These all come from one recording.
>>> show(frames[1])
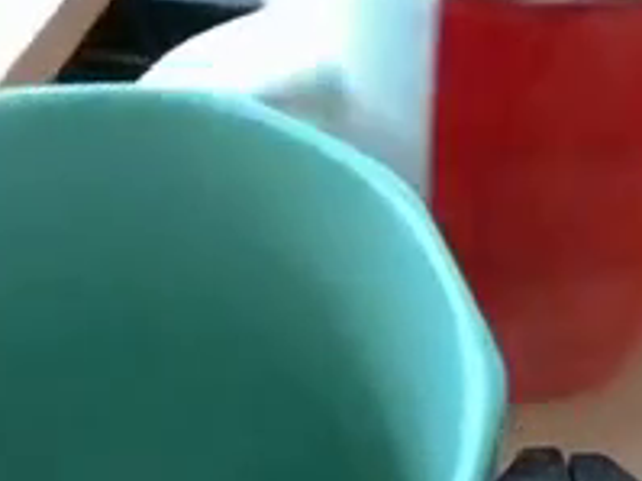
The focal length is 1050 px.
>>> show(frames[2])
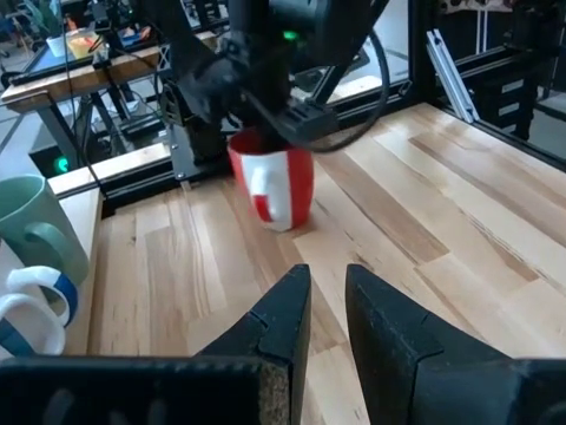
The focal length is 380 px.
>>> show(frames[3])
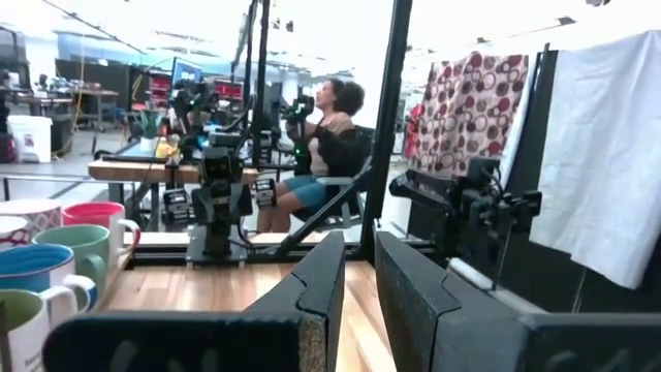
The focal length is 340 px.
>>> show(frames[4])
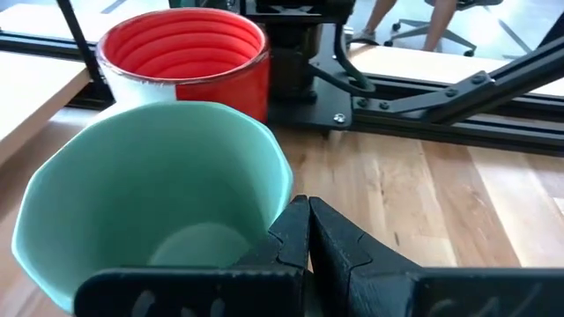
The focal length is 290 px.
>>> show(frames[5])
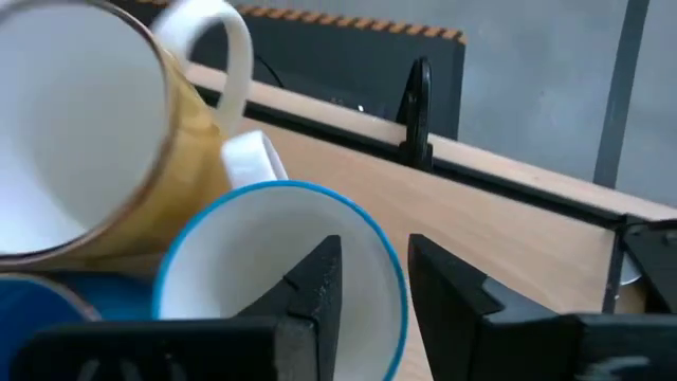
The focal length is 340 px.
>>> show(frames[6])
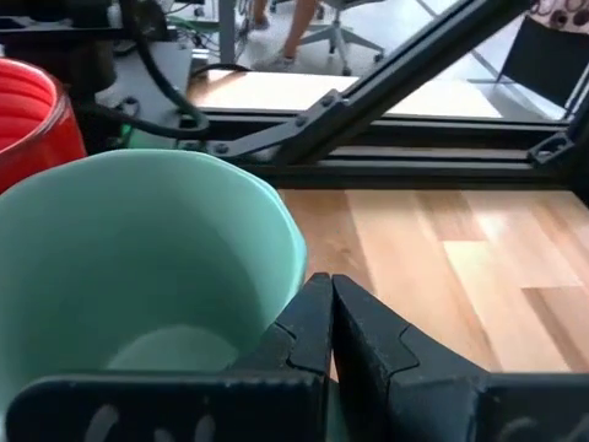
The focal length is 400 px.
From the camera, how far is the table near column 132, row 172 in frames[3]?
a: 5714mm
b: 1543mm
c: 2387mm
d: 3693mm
b: 1543mm
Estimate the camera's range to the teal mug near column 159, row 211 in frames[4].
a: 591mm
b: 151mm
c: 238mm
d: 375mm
b: 151mm
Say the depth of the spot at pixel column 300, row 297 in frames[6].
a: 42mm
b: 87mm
b: 87mm
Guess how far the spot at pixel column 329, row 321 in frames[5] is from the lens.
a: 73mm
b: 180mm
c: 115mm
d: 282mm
a: 73mm
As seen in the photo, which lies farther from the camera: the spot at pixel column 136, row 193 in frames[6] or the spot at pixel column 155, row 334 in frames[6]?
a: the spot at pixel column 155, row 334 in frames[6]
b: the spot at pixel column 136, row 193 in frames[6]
a: the spot at pixel column 155, row 334 in frames[6]
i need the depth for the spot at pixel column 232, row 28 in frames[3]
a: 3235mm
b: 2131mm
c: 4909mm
c: 4909mm
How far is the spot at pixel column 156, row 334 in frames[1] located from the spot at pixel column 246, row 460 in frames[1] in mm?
27mm
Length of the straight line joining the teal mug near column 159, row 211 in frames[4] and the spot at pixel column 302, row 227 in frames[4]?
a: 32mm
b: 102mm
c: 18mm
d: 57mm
b: 102mm
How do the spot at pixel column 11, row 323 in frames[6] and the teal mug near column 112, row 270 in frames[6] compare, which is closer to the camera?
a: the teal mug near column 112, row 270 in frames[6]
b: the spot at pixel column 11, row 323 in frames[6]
b: the spot at pixel column 11, row 323 in frames[6]
